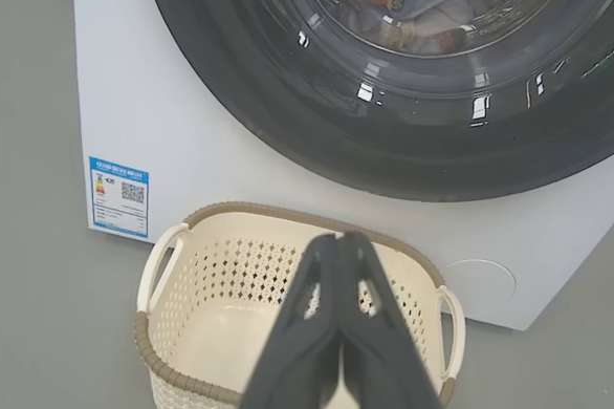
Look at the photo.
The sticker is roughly 65 millimeters across.
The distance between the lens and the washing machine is 514 millimeters.
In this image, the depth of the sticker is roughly 558 millimeters.
